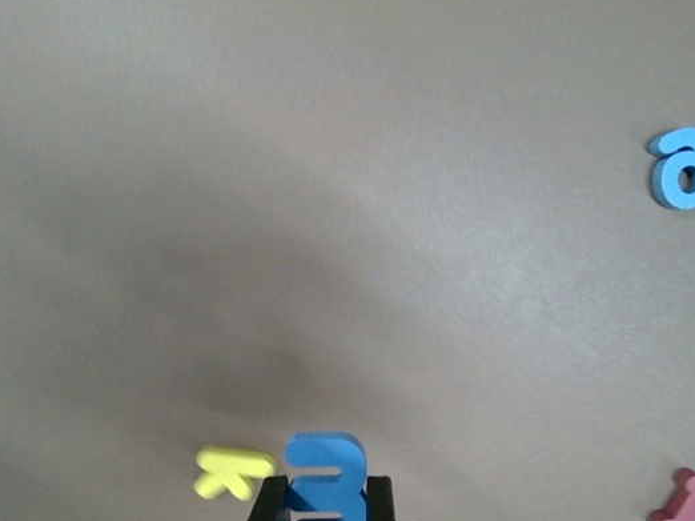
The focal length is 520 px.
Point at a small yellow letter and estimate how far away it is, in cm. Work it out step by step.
Pixel: (234, 471)
Edges: (234, 496), (236, 448)
Apparent span = √((236 - 234)² + (496 - 448)²) = 48 px
Physical span ≈ 2.2 cm
Distance = focal length · physical span / apparent span = 520 · 2.2 / 48 = 23.8 cm
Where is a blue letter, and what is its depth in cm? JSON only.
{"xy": [325, 493], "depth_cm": 14.6}
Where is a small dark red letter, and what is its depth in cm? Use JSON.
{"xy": [687, 505], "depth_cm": 22.8}
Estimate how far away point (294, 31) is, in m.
0.209
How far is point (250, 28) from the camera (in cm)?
21.0
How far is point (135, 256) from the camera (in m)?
0.223
